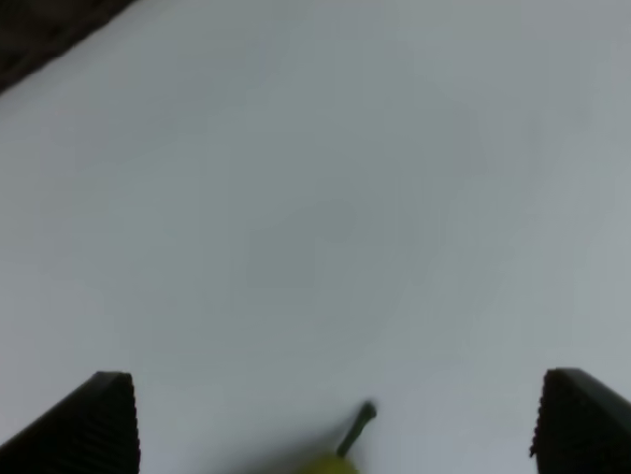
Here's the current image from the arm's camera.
> What distance separates pixel (333, 262) from pixel (450, 189)?
A) 8.2 cm B) 5.6 cm
B
> What's the distance from my viewpoint to pixel (561, 187)?
A) 26.4 cm B) 107.3 cm C) 42.2 cm D) 67.2 cm
A
> depth from camera for pixel (333, 262)
A) 48.1 cm B) 26.8 cm
B
> Compute the depth of pixel (273, 121) in camera coordinates.
A) 27.0 cm B) 15.9 cm
A
> How far do you reckon pixel (373, 252) is from pixel (561, 187)?
A) 8.0 cm B) 5.1 cm C) 3.3 cm D) 12.4 cm
A
> How far back from the lens is pixel (450, 189)?
A) 13.8 cm B) 51.3 cm C) 26.6 cm D) 7.2 cm
C
> Depth to pixel (133, 94), please.
A) 45.2 cm B) 27.4 cm
B
